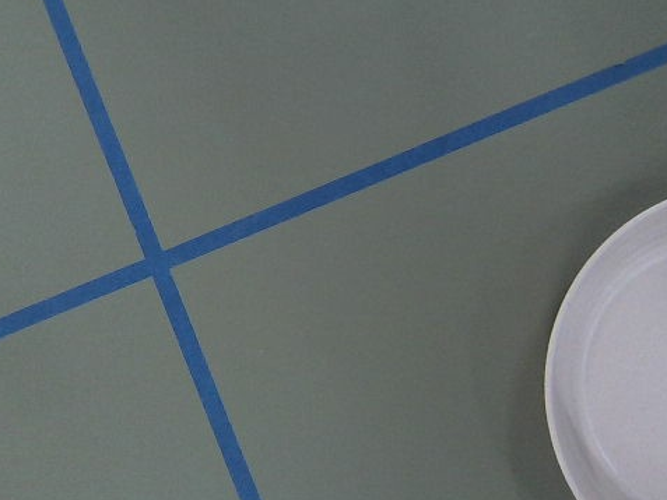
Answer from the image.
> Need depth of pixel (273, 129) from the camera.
Looking through the camera, pixel (273, 129) is about 0.351 m away.
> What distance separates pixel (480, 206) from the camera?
From the viewpoint of this photo, pixel (480, 206) is 0.351 m away.
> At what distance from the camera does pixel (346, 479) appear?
Relative to the camera, pixel (346, 479) sits at a depth of 0.346 m.
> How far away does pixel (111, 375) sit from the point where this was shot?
Pixel (111, 375) sits 0.346 m from the camera.
